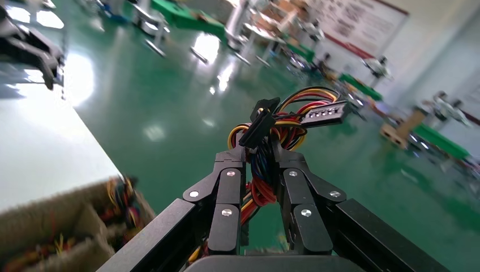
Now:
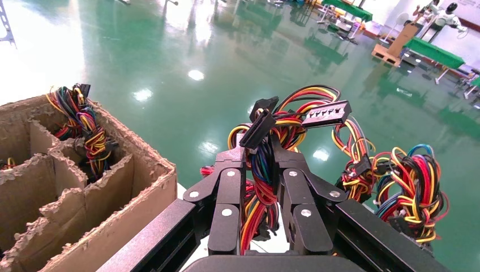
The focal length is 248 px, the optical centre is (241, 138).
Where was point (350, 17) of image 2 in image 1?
[362, 95]
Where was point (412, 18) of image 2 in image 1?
[420, 106]
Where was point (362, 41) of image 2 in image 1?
[372, 118]
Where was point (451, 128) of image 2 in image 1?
[457, 220]
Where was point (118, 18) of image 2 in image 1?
[152, 67]
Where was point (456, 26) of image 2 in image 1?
[461, 121]
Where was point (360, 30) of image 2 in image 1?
[370, 108]
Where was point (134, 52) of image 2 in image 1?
[160, 100]
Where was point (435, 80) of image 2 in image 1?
[440, 166]
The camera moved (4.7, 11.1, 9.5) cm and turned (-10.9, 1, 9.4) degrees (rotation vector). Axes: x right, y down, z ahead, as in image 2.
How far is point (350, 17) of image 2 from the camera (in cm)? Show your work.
Match in image 1: (362, 95)
Lens distortion: small
With the camera's turn undone = (362, 95) rotated by (10.9, -1, -9.4) degrees = (351, 24)
Shift in y = 24 − 17 = 7 px, too small to triangulate
Estimated depth ≈ 526.8 cm
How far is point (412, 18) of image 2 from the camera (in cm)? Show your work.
Match in image 1: (420, 106)
Lens distortion: small
With the camera's turn undone = (420, 106) rotated by (10.9, -1, -9.4) degrees = (411, 27)
Shift in y = 27 − 18 = 9 px, too small to triangulate
Estimated depth ≈ 460.9 cm
